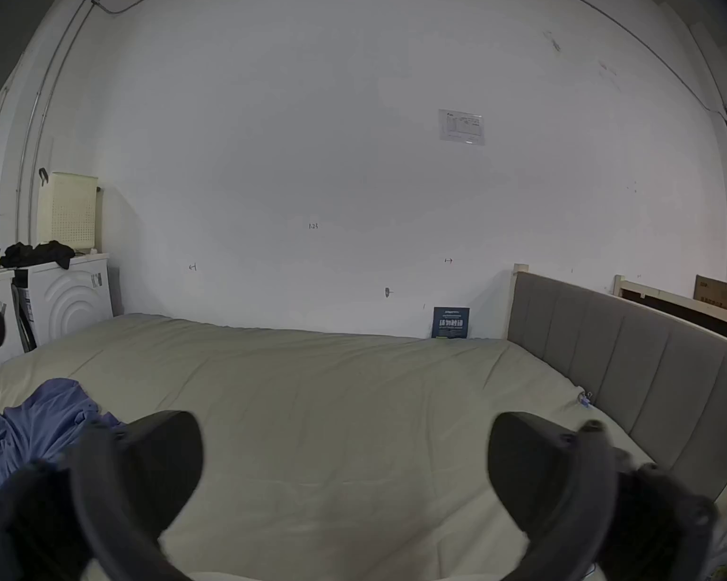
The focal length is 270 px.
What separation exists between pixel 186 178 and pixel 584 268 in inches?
85.52

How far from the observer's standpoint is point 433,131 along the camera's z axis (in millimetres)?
1060

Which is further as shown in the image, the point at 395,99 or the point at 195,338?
the point at 395,99

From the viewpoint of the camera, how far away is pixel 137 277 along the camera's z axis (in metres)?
1.194

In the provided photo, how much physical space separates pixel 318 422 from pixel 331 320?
692 millimetres

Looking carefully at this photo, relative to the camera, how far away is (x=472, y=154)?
1.077 m

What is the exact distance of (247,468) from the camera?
38.7 centimetres

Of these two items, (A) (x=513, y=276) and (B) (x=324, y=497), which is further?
(A) (x=513, y=276)

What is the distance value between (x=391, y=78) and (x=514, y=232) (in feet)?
3.065

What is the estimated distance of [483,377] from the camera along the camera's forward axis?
2.450 ft

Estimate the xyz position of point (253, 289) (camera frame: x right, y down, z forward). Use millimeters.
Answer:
(-519, -5, 1198)

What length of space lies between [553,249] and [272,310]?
1439mm

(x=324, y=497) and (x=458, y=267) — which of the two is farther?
(x=458, y=267)

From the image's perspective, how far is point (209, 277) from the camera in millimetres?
1191

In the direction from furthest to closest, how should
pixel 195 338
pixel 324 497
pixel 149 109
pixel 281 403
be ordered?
pixel 149 109 > pixel 195 338 > pixel 281 403 > pixel 324 497

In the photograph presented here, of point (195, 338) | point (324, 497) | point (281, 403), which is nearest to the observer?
point (324, 497)

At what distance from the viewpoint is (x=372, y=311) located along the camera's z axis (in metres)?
1.215

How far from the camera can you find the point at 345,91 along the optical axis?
3.366ft

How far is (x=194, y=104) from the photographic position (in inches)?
40.10

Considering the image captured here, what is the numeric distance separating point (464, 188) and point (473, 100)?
1.548ft

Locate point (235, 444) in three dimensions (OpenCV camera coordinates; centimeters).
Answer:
(-25.3, 31.1, 44.1)

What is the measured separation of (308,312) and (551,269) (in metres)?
1.240

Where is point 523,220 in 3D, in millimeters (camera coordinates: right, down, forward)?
(773, -333, 1127)
